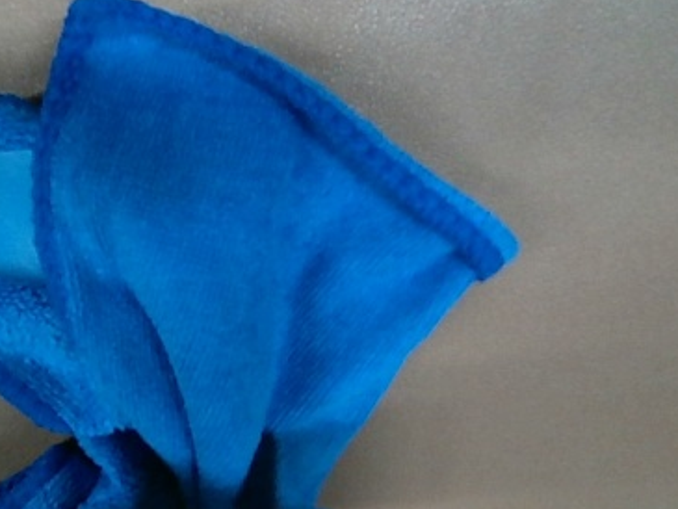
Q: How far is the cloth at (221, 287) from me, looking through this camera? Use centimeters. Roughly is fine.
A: 13
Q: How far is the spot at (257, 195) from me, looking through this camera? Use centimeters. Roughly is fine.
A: 14
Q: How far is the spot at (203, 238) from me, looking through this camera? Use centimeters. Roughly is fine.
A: 13
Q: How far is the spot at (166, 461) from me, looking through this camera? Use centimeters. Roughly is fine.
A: 13
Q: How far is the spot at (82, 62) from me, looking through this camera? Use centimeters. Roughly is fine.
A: 13
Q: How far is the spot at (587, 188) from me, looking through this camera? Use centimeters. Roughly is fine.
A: 16
